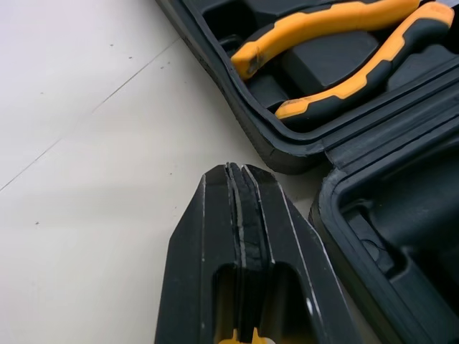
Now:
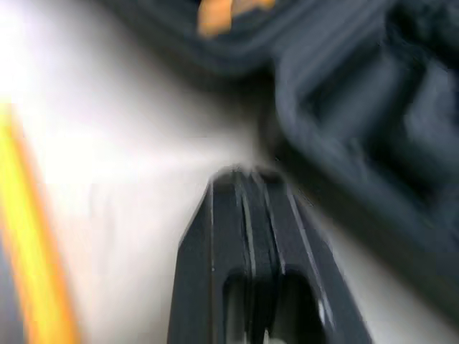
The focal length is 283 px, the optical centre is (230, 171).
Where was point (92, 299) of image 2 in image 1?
out of view
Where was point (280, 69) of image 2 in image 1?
moved
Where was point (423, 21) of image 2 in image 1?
out of view
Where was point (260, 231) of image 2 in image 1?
on the gripper
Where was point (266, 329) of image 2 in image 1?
on the gripper
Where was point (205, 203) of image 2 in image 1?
on the gripper
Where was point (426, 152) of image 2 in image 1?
out of view
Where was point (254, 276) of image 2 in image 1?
on the gripper
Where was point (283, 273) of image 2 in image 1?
on the gripper
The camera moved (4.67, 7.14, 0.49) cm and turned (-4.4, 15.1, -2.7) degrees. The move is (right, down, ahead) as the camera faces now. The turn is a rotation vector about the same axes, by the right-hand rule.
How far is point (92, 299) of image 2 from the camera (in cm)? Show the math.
Match in image 1: out of view, so can't triangulate
Depth ≈ 8.6 cm
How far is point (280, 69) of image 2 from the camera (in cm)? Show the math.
Match in image 1: it moved, so can't triangulate
Depth ≈ 10.1 cm
